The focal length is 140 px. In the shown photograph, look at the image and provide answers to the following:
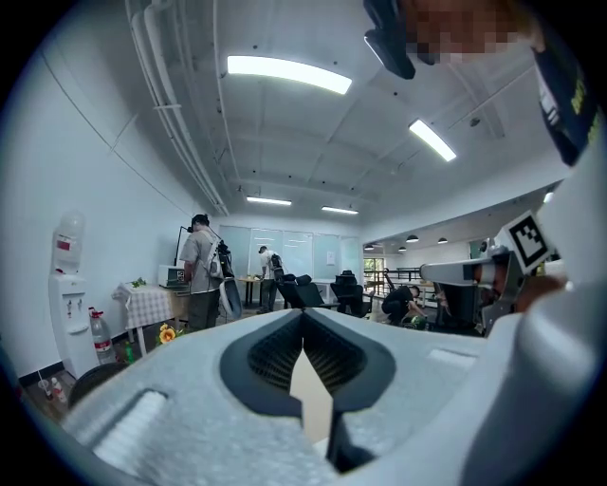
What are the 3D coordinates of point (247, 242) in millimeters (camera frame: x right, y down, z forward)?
(-1775, 100, 4409)

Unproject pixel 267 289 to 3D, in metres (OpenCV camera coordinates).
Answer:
(-0.850, 1.246, 3.357)

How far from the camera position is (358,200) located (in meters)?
4.916

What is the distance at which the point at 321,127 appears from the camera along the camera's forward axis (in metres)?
2.407

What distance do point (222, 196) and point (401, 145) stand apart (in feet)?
16.605

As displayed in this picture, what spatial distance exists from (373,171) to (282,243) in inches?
139.73

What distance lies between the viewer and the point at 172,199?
2.011 metres

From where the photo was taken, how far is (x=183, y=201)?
7.881 ft

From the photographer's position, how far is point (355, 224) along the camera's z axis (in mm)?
5647

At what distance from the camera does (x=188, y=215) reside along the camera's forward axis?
2.630 metres

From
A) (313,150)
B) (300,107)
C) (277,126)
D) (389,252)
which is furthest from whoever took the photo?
(389,252)

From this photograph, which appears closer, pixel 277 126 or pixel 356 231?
pixel 277 126

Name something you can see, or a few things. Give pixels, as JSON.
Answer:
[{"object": "water dispenser", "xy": [67, 305]}]

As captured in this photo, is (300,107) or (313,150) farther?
(313,150)

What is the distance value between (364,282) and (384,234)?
6.651 ft

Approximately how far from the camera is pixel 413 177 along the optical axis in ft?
11.215

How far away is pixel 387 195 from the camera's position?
441.0cm

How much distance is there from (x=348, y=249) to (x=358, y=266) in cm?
77.9
